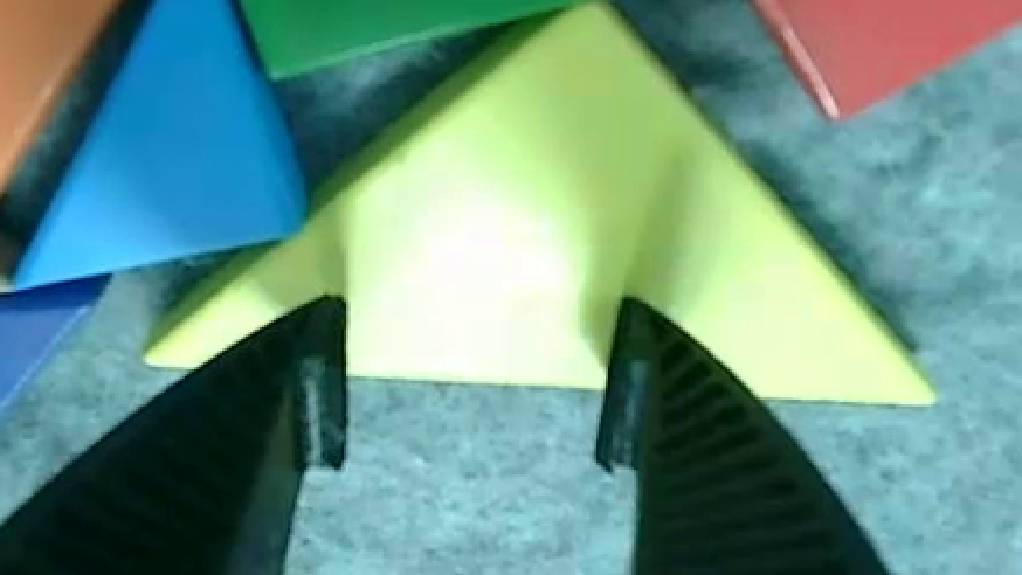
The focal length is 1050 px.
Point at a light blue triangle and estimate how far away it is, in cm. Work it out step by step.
Position in the image: (185, 169)
Opposite edges: (103, 104), (305, 207)
Size in pixels = sqrt((305 - 103)^2 + (207 - 104)^2) = 227 px
Real size ≈ 2.6 cm
Depth = focal length * real size / size in pixels = 1050 * 2.6 / 227 = 12.0 cm
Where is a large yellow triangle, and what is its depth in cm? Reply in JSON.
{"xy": [560, 181], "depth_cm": 12.2}
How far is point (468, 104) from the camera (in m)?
0.118
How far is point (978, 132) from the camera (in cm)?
13.1
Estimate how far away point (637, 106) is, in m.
0.116
